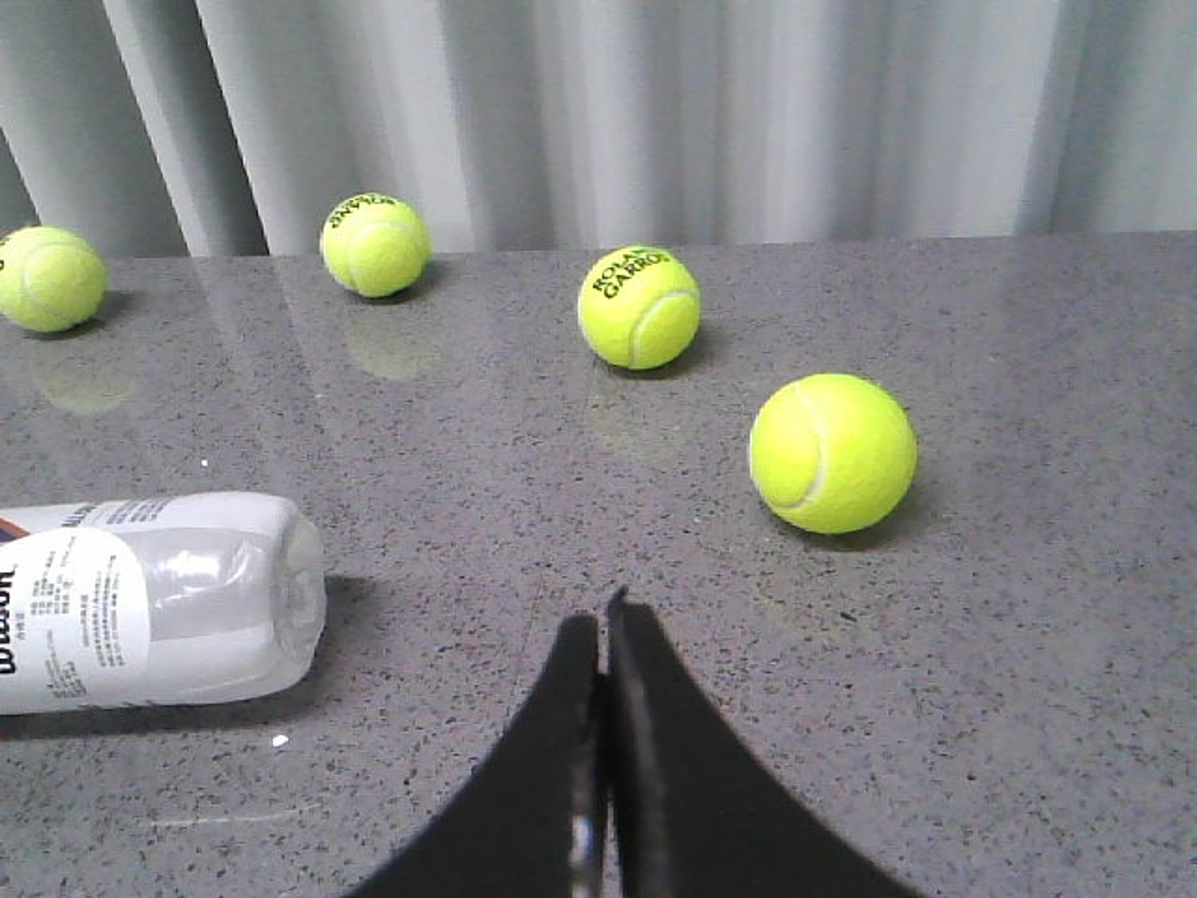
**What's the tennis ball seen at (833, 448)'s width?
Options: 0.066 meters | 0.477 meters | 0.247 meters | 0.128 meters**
0.066 meters

